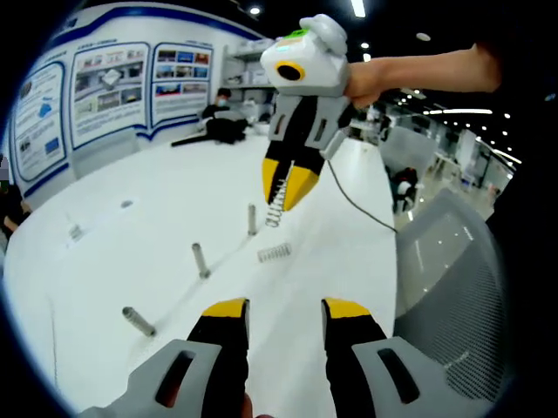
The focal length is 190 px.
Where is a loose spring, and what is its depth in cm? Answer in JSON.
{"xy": [275, 252], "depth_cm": 28.3}
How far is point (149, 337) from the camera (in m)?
0.139
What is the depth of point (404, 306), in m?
0.234
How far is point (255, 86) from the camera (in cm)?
207.2
